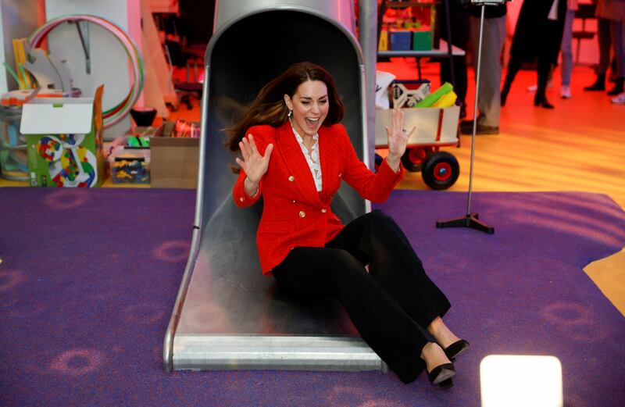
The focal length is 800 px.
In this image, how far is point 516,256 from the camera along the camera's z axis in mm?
3643

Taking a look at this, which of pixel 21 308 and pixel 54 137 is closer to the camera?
pixel 21 308

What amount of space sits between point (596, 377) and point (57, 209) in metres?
2.85

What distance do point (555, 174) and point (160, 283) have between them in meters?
2.92

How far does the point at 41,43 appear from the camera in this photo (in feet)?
17.9

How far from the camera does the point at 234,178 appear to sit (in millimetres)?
3695

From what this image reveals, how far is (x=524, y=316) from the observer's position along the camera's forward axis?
3.03 metres

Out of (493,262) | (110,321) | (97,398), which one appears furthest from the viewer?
(493,262)

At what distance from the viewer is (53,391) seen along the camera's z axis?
8.05 feet

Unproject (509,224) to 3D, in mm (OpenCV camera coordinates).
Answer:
(1011, 108, 4098)

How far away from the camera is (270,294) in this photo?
9.57 ft

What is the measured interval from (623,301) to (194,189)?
247 centimetres

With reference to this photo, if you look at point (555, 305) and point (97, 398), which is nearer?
point (97, 398)

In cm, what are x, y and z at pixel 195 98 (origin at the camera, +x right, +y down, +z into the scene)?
(-111, -99, 759)

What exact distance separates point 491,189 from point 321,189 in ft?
7.17

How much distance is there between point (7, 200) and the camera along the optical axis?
4352mm

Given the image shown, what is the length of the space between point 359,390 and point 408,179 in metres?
2.66

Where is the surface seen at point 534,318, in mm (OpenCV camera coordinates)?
(838, 433, 3014)

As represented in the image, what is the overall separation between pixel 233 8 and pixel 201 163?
0.67 metres

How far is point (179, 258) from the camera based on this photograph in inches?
141

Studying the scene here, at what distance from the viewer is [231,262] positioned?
317 cm

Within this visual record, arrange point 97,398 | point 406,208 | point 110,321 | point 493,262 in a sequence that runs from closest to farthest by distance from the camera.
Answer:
point 97,398
point 110,321
point 493,262
point 406,208

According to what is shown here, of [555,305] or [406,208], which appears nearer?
[555,305]
